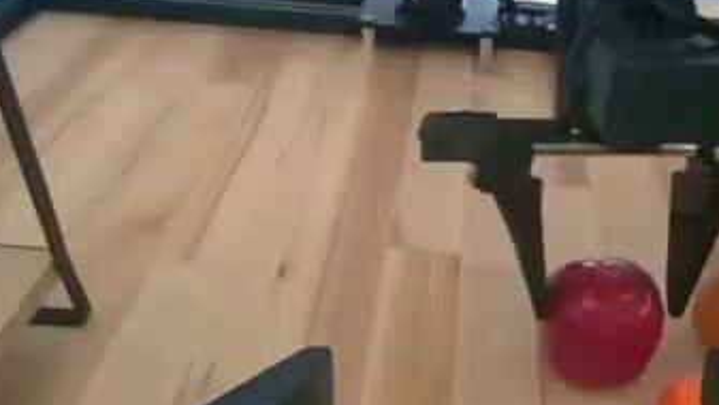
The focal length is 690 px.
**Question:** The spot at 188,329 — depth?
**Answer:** 38.2 cm

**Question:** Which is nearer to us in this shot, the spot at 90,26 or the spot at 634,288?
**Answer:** the spot at 634,288

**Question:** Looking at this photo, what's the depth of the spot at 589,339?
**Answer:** 31.7 cm

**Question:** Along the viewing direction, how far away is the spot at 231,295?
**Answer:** 40.3 cm

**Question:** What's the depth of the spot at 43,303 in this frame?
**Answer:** 39.7 cm

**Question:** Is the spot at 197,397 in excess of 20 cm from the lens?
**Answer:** yes

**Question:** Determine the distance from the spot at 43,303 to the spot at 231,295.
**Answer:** 9.7 cm

